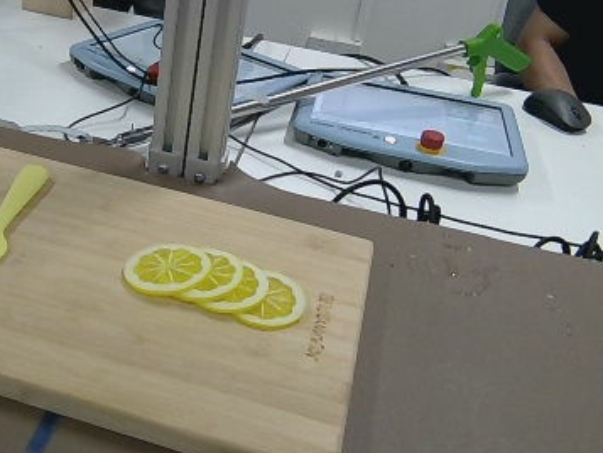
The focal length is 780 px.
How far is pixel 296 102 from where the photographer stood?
1106 millimetres

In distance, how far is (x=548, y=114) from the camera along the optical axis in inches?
48.25

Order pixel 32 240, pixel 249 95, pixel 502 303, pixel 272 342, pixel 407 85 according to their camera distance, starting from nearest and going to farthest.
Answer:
pixel 272 342 < pixel 32 240 < pixel 502 303 < pixel 249 95 < pixel 407 85

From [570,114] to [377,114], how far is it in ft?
1.09

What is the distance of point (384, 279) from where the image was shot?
0.61 m

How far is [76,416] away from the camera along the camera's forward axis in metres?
0.43

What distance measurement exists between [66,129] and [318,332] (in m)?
0.54

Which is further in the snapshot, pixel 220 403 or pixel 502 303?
pixel 502 303

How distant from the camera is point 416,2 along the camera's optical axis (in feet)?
8.14

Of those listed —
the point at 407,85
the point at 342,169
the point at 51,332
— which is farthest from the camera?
the point at 407,85

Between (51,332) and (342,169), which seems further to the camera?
(342,169)

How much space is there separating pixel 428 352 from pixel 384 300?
2.22 inches

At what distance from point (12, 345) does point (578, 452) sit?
0.34 metres

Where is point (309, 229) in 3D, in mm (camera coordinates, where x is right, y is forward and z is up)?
(6, 619, -2)

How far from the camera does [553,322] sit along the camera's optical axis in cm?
60.6

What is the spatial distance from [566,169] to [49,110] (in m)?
0.69

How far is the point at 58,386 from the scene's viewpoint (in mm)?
433

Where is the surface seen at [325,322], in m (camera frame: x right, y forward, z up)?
(0.015, 0.526, -0.063)

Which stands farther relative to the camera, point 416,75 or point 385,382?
point 416,75

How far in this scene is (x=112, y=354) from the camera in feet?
1.51

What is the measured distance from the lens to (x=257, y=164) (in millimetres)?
950

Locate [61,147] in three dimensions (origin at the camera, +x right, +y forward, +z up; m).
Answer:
(-0.214, 0.679, 0.070)

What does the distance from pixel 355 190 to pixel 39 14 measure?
72.1 cm
